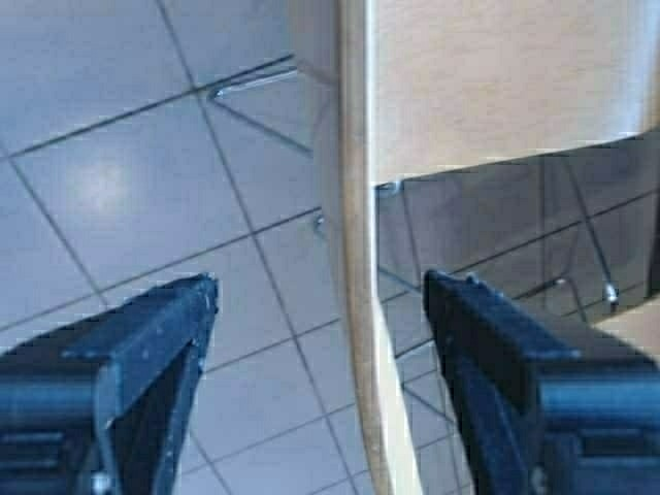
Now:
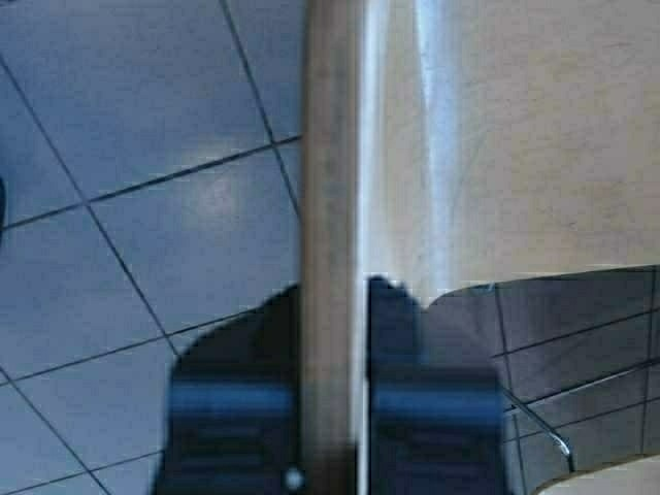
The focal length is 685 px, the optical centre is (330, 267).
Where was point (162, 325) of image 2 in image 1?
[94, 282]
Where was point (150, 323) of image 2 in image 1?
[83, 282]
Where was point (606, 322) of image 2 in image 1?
[506, 248]
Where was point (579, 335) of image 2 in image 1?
[483, 262]
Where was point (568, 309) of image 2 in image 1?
[473, 238]
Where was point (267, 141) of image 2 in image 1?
[187, 89]
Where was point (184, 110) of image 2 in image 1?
[107, 61]
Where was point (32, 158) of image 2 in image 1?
out of view
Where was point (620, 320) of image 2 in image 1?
[517, 245]
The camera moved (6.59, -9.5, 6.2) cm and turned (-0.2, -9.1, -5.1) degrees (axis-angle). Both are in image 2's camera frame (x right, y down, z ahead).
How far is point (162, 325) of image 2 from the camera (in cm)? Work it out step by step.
Same point in image 1: (94, 282)
Lens distortion: small
With the camera's turn undone = (94, 282) rotated by (0.2, 9.1, 5.1) degrees = (210, 264)
Parallax in y = 264 - 325 = -61 px
Pixels from centre = 264 - 267 = -3 px
Depth = (focal length × move down - pixels from centre × move ahead) / parallax = (685 × (-9.5) - (-3) × 6.2) / (-61) = (-6507.5 - (-18.6)) / (-61) = -6488.9 / (-61) = 106.4 cm
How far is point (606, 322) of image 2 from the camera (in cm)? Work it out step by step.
Same point in image 1: (506, 248)
Lens distortion: small
With the camera's turn undone = (506, 248) rotated by (0.2, 9.1, 5.1) degrees = (629, 266)
Parallax in y = 266 - 322 = -56 px
Pixels from centre = 266 - 267 = -1 px
Depth = (focal length × move down - pixels from centre × move ahead) / parallax = (685 × (-9.5) - (-1) × 6.2) / (-56) = (-6507.5 - (-6.2)) / (-56) = -6501.3 / (-56) = 116.1 cm
